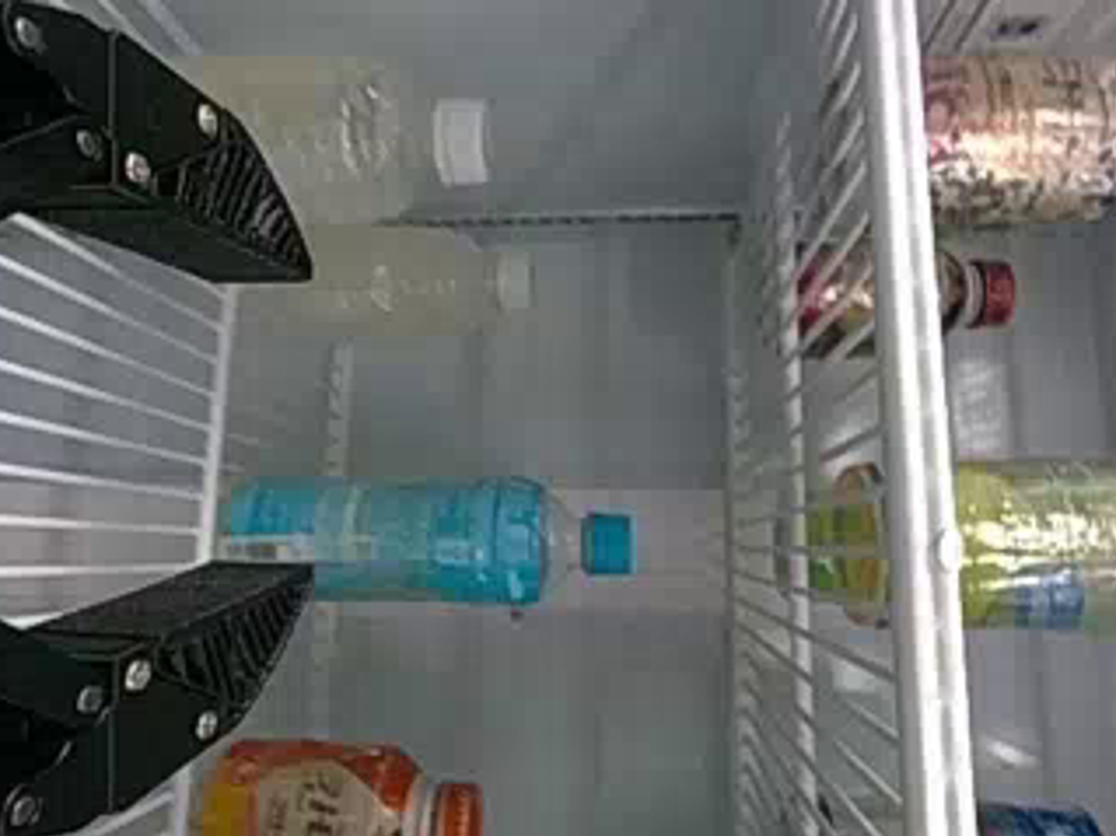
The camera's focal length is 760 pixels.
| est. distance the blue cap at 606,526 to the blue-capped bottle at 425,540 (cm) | 8.8 |
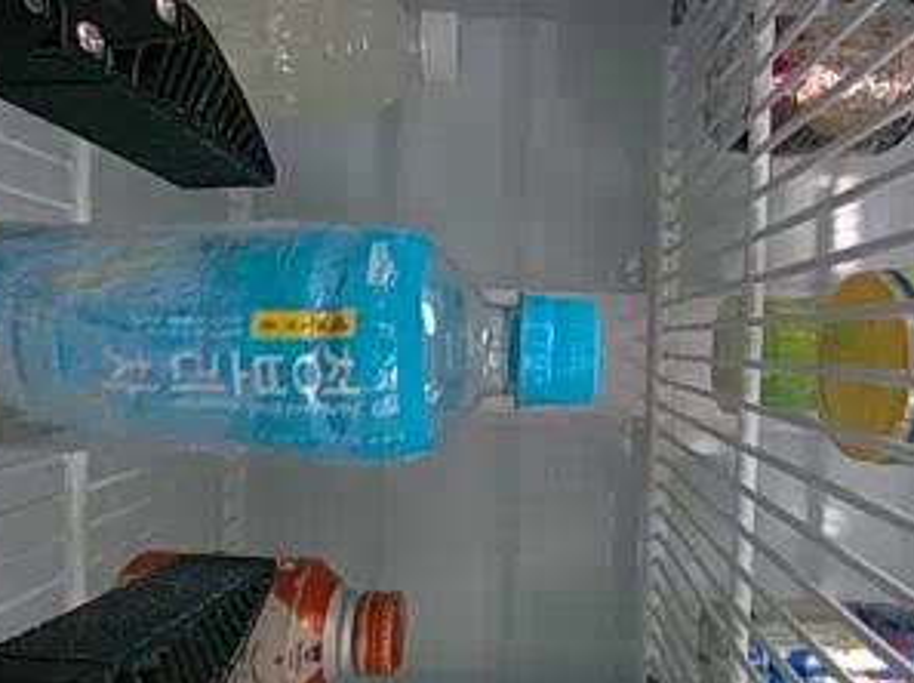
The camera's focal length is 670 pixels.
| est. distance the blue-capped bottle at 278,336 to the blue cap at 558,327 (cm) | 7.0 |
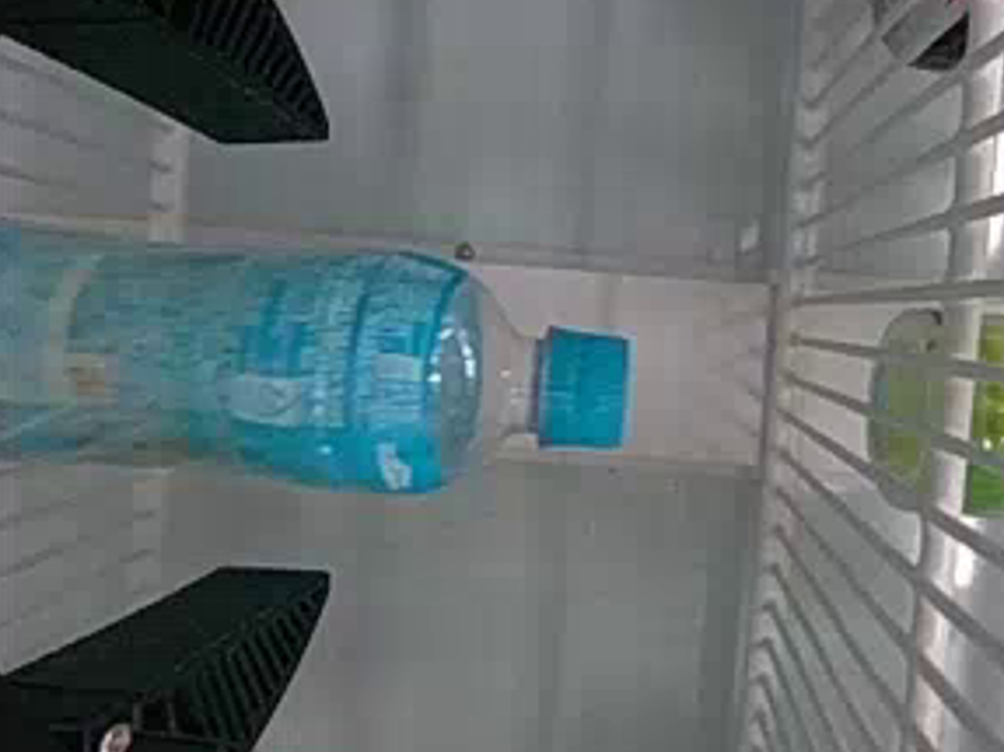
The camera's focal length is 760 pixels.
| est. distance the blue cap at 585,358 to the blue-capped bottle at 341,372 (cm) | 5.9 |
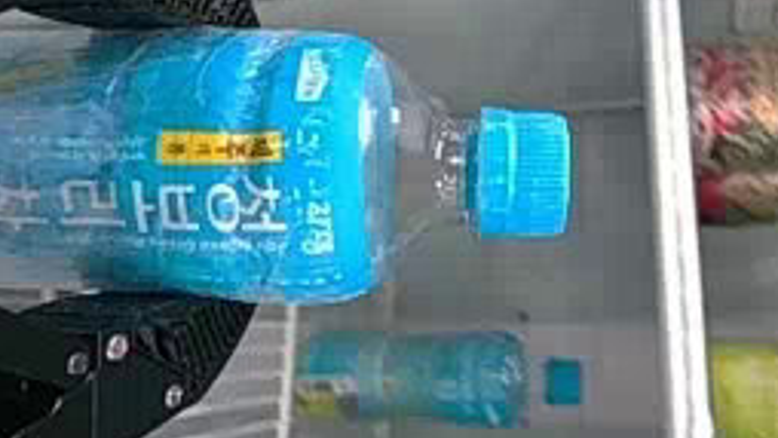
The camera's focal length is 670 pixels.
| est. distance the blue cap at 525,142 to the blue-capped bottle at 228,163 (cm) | 6.7 |
